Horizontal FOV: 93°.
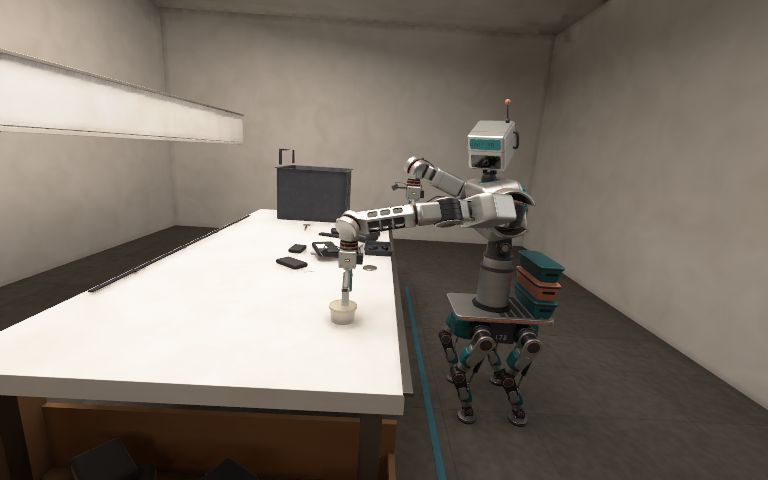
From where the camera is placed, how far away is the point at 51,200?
3.445m

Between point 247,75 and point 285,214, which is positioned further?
point 247,75

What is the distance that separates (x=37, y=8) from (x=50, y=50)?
1.079 feet

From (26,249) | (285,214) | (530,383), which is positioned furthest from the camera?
(26,249)

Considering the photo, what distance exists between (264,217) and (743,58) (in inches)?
139.00

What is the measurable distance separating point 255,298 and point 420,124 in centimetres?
439.6

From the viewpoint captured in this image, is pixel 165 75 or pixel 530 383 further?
pixel 165 75

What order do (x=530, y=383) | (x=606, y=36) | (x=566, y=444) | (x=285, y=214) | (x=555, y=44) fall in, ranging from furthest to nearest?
(x=555, y=44) → (x=606, y=36) → (x=285, y=214) → (x=530, y=383) → (x=566, y=444)

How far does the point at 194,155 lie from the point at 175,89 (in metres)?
0.922

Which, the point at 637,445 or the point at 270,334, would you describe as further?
the point at 637,445

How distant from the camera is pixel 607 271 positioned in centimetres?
357.6

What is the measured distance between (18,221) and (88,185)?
0.845 metres

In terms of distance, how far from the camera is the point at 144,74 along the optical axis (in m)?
4.661

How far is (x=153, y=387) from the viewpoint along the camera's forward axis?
90.4 cm

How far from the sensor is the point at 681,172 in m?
2.768

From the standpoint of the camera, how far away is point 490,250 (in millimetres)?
1782

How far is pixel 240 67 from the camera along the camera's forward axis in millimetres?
5058

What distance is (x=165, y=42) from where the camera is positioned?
4978mm

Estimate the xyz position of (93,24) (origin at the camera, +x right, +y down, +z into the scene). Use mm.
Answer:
(-3055, -2266, 3810)

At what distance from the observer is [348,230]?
1219mm

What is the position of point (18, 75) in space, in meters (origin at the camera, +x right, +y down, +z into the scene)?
(-1.488, -0.670, 1.475)

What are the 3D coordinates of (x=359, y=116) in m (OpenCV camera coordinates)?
(-0.353, -1.780, 5.221)

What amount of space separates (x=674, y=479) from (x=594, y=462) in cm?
31.8
